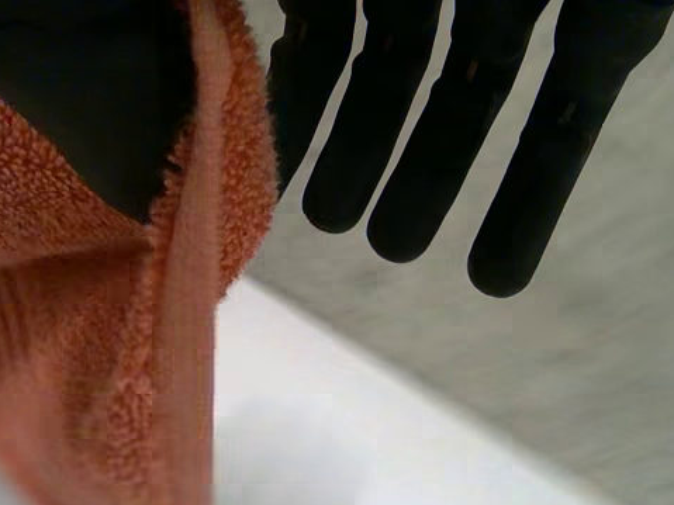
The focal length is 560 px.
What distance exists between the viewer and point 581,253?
50.9 centimetres

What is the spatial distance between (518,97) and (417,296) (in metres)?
0.207

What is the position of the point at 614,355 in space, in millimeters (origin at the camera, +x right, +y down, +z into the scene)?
(257, 95, 512)

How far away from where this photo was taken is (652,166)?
0.486 m

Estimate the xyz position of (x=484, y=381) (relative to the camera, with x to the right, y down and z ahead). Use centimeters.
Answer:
(14.6, 12.9, 54.7)

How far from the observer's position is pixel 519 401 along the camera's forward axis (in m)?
0.540

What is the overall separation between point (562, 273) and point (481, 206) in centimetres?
9.7

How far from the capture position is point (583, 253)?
1.670 ft

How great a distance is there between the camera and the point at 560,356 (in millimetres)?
525

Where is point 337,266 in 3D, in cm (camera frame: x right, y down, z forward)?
(0.0, 1.5, 57.7)

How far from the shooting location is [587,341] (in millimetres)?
517

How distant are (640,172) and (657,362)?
0.172 meters

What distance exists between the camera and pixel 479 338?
1.786 feet

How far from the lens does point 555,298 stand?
0.520 meters

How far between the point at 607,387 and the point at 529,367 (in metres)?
0.071

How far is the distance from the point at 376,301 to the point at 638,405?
263 mm

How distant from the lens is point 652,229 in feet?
1.613

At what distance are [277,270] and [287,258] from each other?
0.69 inches
